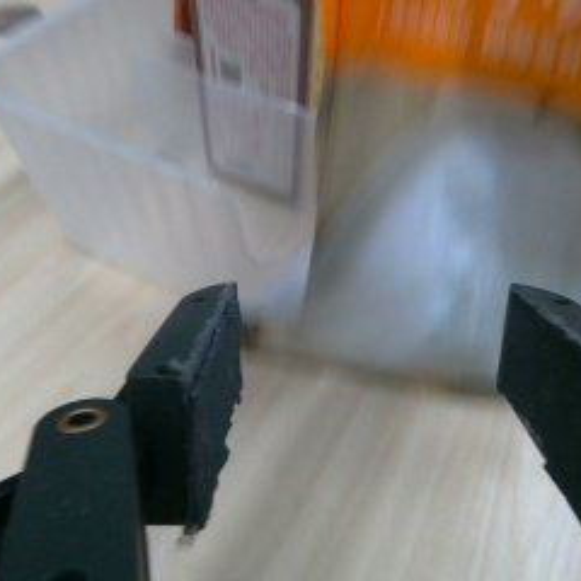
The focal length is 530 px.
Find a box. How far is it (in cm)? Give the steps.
Location: (90, 83)
Endpoints: (84, 248), (217, 82)
Size in pixels = √((217 - 84)² + (248 - 82)²) = 213 px
Actual size ≈ 10.3 cm
Distance = focal length · actual size / size in pixels = 530 · 10.3 / 213 = 25.6 cm
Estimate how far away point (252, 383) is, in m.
0.227
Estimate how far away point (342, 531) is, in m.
0.194
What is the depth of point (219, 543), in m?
0.188
